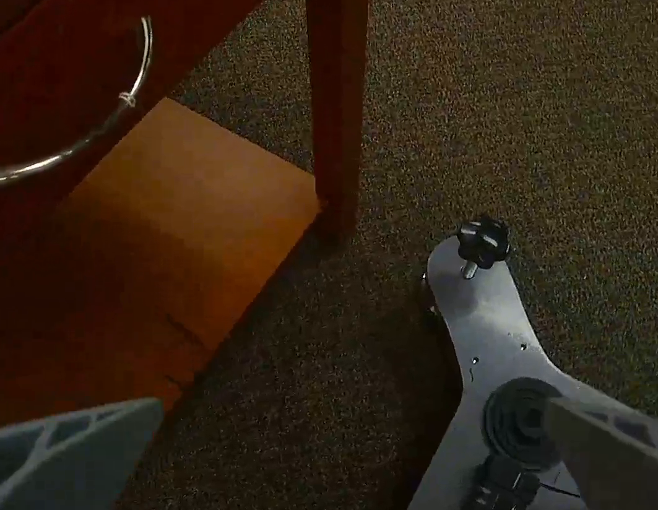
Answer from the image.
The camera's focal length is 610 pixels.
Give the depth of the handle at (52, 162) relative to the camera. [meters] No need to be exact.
0.24

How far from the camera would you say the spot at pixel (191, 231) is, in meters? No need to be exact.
0.72

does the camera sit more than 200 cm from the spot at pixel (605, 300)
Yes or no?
No.

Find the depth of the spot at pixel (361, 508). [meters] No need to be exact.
0.68

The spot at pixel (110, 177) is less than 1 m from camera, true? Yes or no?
Yes.

